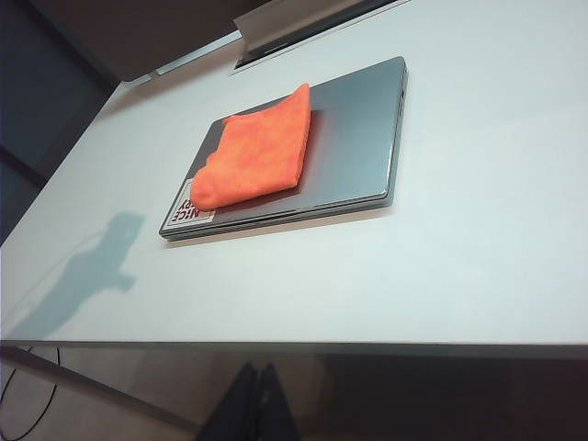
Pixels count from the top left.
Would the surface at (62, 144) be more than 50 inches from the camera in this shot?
Yes
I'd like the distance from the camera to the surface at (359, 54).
24.7 inches
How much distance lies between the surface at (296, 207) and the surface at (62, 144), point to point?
125.8 inches
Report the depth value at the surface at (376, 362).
46.1 inches
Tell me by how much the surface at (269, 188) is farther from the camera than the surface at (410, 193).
2.6 inches
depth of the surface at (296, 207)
17.7 inches
